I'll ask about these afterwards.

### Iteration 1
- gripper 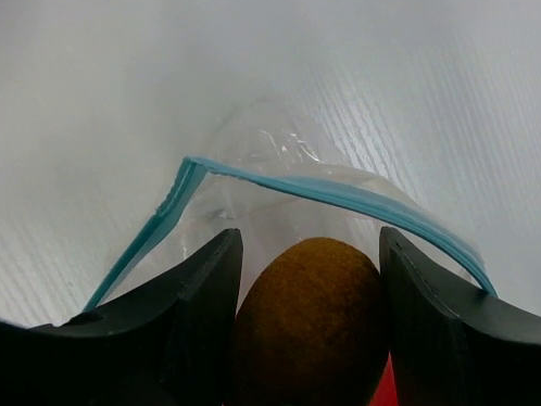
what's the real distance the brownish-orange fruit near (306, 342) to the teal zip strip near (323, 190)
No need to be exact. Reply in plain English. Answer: Measured point to point, the brownish-orange fruit near (306, 342) and the teal zip strip near (323, 190) are 136 mm apart.
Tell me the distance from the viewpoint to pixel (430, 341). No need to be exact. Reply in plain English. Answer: The estimated depth of pixel (430, 341) from the camera is 85 mm.
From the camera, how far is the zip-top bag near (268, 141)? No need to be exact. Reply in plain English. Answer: The camera sees the zip-top bag near (268, 141) at a depth of 230 mm.

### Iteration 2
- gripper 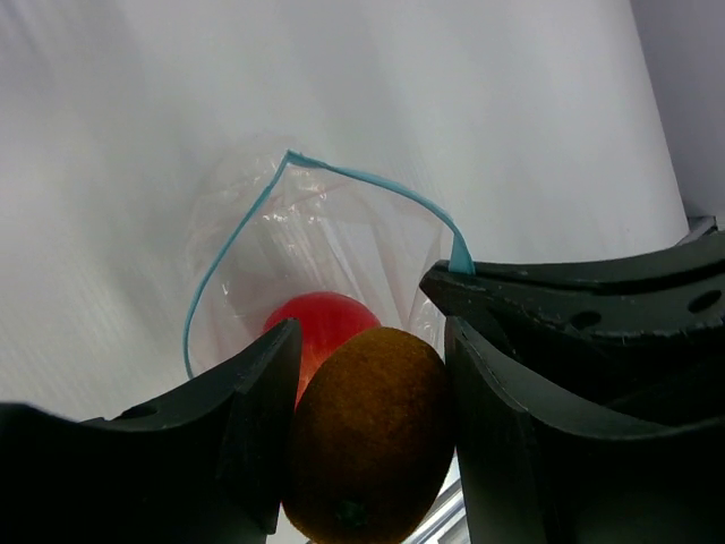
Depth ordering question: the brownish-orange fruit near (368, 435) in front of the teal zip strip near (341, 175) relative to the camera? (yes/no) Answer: Yes.
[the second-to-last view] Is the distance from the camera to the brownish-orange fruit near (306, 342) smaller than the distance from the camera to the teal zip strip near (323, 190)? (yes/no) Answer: Yes.
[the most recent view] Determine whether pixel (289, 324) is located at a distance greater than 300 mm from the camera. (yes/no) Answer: No.
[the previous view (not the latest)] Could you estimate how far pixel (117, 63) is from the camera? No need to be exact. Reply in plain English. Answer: The z-distance from the camera to pixel (117, 63) is 219 mm.
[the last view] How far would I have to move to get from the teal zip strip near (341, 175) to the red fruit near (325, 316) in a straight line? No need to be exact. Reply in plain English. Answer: The teal zip strip near (341, 175) and the red fruit near (325, 316) sit about 118 mm from each other.
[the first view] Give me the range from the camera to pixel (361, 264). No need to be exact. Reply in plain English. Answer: The range from the camera to pixel (361, 264) is 124 mm.
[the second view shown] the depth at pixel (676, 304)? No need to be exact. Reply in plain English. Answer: The camera sees pixel (676, 304) at a depth of 119 mm.
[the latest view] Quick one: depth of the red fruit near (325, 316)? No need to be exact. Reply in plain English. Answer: The camera is separated from the red fruit near (325, 316) by 253 mm.
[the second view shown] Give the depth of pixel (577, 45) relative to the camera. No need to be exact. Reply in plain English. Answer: The camera sees pixel (577, 45) at a depth of 437 mm.
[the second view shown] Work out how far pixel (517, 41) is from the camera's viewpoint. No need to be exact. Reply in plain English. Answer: The distance between the lens and pixel (517, 41) is 399 mm.
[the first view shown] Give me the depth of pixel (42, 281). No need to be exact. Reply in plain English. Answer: The estimated depth of pixel (42, 281) from the camera is 227 mm.
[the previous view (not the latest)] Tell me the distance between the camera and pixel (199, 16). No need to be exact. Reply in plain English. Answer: The distance from the camera to pixel (199, 16) is 220 mm.
